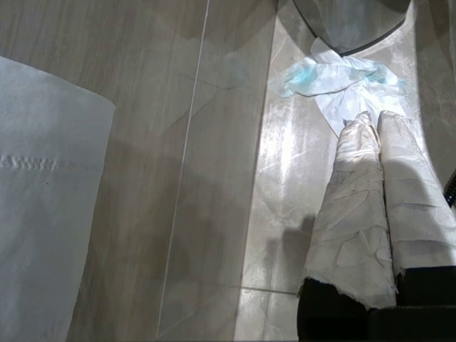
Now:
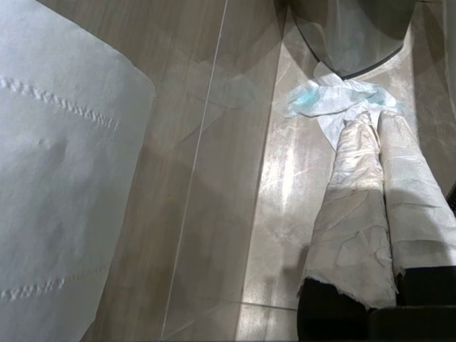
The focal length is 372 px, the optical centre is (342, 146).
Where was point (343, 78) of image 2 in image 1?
[341, 54]
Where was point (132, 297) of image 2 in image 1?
[120, 302]
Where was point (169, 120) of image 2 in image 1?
[152, 112]
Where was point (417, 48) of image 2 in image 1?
[420, 22]
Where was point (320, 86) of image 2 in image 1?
[318, 63]
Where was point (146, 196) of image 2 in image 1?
[129, 197]
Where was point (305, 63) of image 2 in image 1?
[302, 39]
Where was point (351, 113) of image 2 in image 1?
[350, 93]
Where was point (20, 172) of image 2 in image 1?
out of view
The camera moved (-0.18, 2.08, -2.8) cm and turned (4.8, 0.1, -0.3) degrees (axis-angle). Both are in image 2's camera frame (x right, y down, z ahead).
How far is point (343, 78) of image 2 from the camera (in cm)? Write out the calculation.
Same point in image 1: (341, 54)
Lens distortion: small
With the camera's turn undone = (341, 54) rotated by (-4.8, -0.1, 0.3) degrees = (341, 86)
Disparity in y = 86 − 78 = 8 px, too small to triangulate
Estimated depth ≈ 71.0 cm
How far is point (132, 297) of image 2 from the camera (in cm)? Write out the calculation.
Same point in image 1: (120, 302)
Lens distortion: small
With the camera's turn undone = (120, 302) rotated by (-4.8, -0.1, 0.3) degrees = (109, 339)
Disparity in y = 339 − 297 = 42 px
Pixels from centre = 339 − 146 = 193 px
Depth = (focal length × move down − pixels from centre × move ahead) / disparity = (372 × 2.08 − 193 × (-2.8)) / 42 = (773.76 − (-540.4)) / 42 = 1314.16 / 42 = 31.3 cm
